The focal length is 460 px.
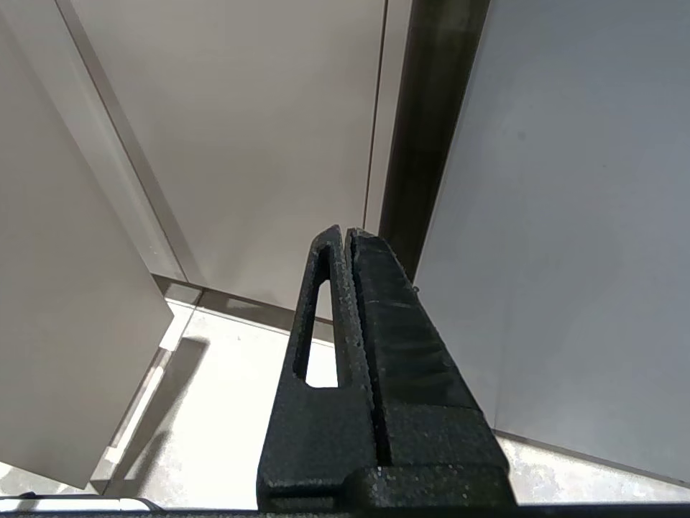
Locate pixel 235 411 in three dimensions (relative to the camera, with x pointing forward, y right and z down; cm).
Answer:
(79.9, -19.5, 26.8)

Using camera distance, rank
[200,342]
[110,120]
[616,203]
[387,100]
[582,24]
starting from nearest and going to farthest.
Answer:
[582,24] < [616,203] < [387,100] < [110,120] < [200,342]

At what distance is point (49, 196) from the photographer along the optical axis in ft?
1.493

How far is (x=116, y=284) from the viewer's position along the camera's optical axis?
61.0 cm

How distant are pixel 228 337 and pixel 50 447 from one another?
1.168ft

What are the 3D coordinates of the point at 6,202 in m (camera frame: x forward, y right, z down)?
(0.406, -0.317, -0.053)

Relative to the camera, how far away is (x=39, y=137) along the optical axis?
0.426 metres

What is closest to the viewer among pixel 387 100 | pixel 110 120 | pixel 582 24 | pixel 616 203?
pixel 582 24

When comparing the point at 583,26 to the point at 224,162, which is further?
the point at 224,162

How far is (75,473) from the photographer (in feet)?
2.012

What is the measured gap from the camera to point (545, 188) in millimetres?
344

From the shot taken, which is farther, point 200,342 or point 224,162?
point 200,342

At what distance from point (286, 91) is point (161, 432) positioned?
639 mm

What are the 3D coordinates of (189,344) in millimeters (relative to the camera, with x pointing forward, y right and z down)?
(855, -297, 164)

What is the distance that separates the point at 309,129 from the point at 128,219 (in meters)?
0.389

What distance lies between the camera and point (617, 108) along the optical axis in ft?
0.928

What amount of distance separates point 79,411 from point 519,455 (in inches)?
26.19

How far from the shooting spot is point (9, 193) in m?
0.407

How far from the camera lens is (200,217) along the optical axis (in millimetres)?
636

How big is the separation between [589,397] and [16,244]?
2.188 ft

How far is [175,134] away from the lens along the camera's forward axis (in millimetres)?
510

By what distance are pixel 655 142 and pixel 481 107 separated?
0.106m

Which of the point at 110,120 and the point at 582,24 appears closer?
the point at 582,24
